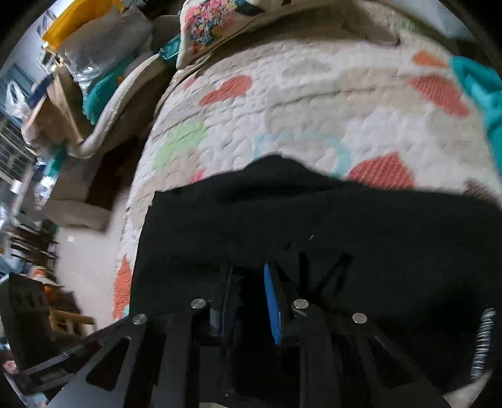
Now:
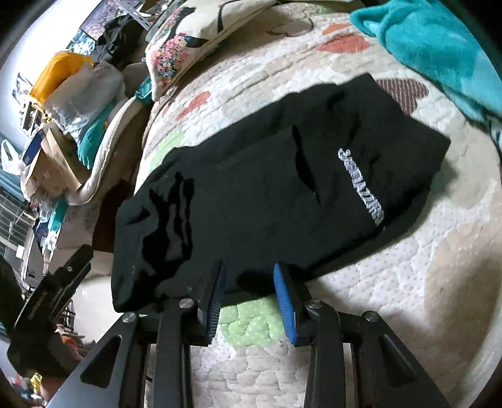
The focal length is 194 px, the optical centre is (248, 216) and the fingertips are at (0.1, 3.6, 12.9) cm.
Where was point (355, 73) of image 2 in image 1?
[448, 151]
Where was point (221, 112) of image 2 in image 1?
[262, 121]
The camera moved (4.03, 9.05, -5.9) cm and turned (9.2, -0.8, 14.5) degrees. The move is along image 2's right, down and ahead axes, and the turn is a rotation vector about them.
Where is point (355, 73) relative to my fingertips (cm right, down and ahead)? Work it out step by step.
Match in image 1: (448, 151)
Lens distortion: too large to triangulate
Estimated depth ~ 16.7 cm
Right of the camera ~ 13.7 cm
Down from the camera ~ -18.1 cm
From the fingertips = (right, down, depth) - fingertips = (13.7, -18.1, 16.7) - (0.1, 3.6, 12.9) = (13.6, -21.7, 3.8) cm
Between the fingers? no
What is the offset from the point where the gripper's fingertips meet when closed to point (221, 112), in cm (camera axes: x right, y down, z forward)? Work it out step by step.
Match in image 1: (262, 121)
Lens distortion: too large to triangulate
Estimated depth ~ 27.9 cm
Right of the camera ~ -4.4 cm
Down from the camera ~ -16.8 cm
From the fingertips = (right, down, depth) - fingertips = (-4.4, -16.8, 27.9) - (0.1, 3.6, 12.9) = (-4.5, -20.4, 15.0) cm
Between the fingers? no
